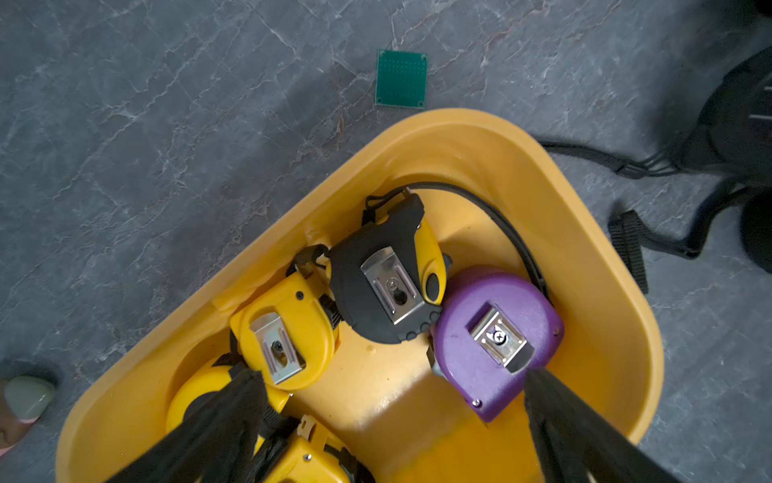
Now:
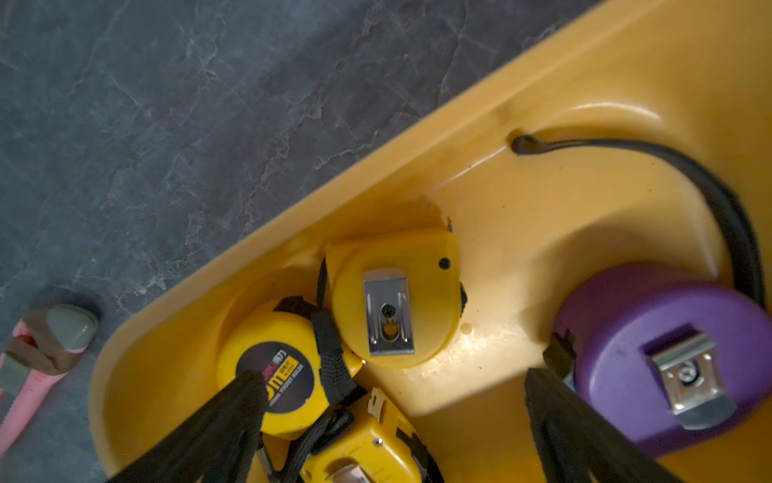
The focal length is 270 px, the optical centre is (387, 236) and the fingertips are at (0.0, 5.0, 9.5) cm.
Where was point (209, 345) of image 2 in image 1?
[158, 402]
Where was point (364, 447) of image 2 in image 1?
[297, 465]
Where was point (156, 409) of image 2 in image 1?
[113, 463]
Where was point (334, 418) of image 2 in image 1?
[269, 447]
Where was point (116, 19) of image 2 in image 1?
[105, 144]
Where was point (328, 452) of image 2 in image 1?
[266, 476]
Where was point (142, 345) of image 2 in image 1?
[101, 407]
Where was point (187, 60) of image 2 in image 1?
[162, 173]
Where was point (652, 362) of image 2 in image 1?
[472, 336]
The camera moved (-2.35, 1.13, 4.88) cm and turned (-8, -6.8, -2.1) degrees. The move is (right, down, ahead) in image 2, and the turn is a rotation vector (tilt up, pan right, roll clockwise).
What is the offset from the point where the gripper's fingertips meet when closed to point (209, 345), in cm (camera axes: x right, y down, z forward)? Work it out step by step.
Match in image 1: (158, 402)
Lens distortion: small, but non-square pixels can throw off triangulation
Depth ≈ 13.0 cm
Right of the camera ≈ -8.6 cm
Down from the camera ≈ 4.9 cm
From the fingertips = (right, down, depth) - fingertips = (-8.6, 4.9, 13.0) - (0.0, 5.0, 9.5) = (-8.6, -0.1, 3.5) cm
Between the fingers? no
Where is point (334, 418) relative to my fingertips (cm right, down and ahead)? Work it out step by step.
Match in image 1: (269, 447)
Lens distortion: small, but non-square pixels can throw off triangulation
Depth ≈ 12.2 cm
Right of the camera ≈ -2.4 cm
Down from the camera ≈ 7.7 cm
From the fingertips = (right, down, depth) - fingertips = (-2.4, 7.7, 12.2) - (0.0, 5.0, 9.5) = (-2.4, 2.7, 2.7) cm
Between the fingers? no
